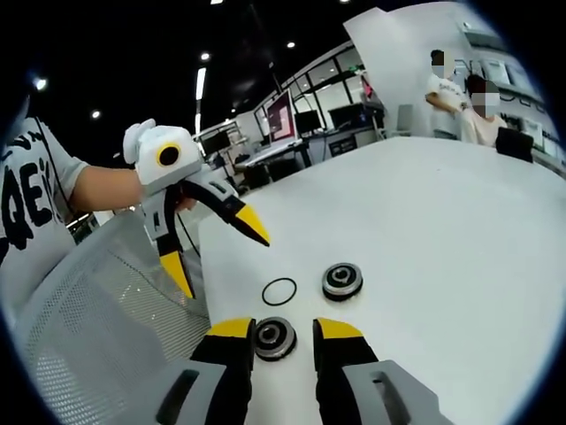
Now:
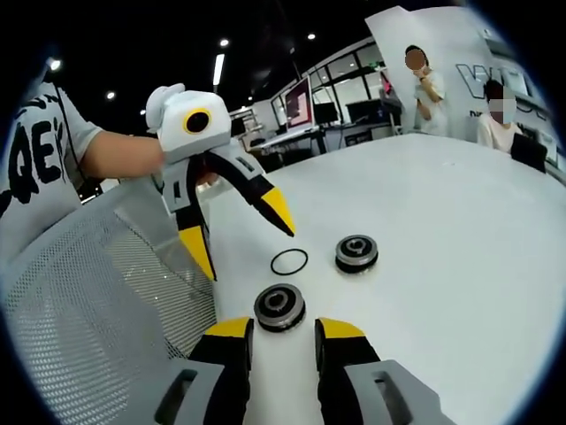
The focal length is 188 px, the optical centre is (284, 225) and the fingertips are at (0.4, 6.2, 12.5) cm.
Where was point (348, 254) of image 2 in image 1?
[334, 284]
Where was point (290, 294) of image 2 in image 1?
[281, 327]
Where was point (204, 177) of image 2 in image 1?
[183, 203]
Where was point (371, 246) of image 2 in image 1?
[356, 274]
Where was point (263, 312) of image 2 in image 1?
[258, 345]
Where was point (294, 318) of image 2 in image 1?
[288, 348]
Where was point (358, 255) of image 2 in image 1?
[344, 285]
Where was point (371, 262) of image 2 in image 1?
[357, 289]
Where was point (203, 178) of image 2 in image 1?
[182, 204]
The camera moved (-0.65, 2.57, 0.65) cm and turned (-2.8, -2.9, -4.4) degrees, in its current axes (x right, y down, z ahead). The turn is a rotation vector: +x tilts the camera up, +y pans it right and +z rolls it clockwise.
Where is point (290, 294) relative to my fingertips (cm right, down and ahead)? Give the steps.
Same point in image 1: (281, 327)
Lens distortion: too large to triangulate
Depth ≈ 14.3 cm
Right of the camera ≈ 0.5 cm
Down from the camera ≈ 5.5 cm
From the fingertips = (right, down, depth) - fingertips = (0.5, 5.5, 14.3) - (0.4, 6.2, 12.5) = (0.1, -0.7, 1.8) cm
Between the fingers? no
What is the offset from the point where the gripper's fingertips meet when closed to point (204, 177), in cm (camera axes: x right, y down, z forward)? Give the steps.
Same point in image 1: (183, 203)
Lens distortion: too large to triangulate
Depth ≈ 21.4 cm
Right of the camera ≈ -10.0 cm
Down from the camera ≈ -5.9 cm
From the fingertips = (right, down, depth) - fingertips = (-10.0, -5.9, 21.4) - (0.4, 6.2, 12.5) = (-10.4, -12.1, 8.9) cm
Between the fingers? no
